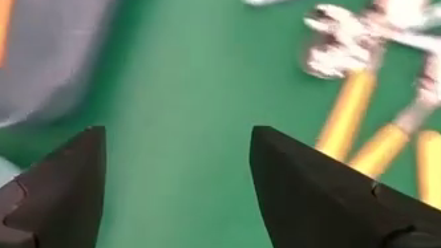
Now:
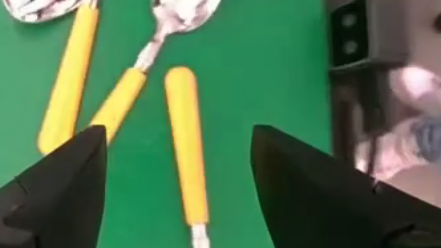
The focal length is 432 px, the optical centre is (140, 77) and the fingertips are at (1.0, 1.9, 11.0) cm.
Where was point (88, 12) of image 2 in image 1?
[362, 75]
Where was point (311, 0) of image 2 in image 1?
out of view
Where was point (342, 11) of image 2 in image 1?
out of view
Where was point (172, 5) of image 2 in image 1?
out of view
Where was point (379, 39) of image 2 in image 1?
out of view
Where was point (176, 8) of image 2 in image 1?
out of view
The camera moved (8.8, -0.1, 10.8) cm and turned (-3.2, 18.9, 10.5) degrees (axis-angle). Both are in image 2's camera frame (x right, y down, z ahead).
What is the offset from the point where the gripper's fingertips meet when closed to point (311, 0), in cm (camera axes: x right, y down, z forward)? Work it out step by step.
In image 1: out of view, so can't triangulate
Depth ≈ 29.8 cm
Right of the camera = (x - centre x) × depth / focal length = (311 - 140) × 29.8 / 432 = 11.8 cm
Down from the camera = (y - centre y) × depth / focal length = (0 - 77) × 29.8 / 432 = -5.3 cm
From the fingertips = (right, down, depth) - fingertips = (11.8, -5.3, 29.8) - (1.0, 1.9, 11.0) = (10.8, -7.2, 18.8) cm
Would the fingertips close on that exact spot? no
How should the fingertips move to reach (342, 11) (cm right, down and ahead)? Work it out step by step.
In image 1: out of view, so can't triangulate
Depth ≈ 27.9 cm
Right of the camera = (x - centre x) × depth / focal length = (342 - 140) × 27.9 / 432 = 13.0 cm
Down from the camera = (y - centre y) × depth / focal length = (11 - 77) × 27.9 / 432 = -4.3 cm
From the fingertips = (right, down, depth) - fingertips = (13.0, -4.3, 27.9) - (1.0, 1.9, 11.0) = (12.0, -6.2, 16.9) cm
Would the fingertips close on that exact spot? no
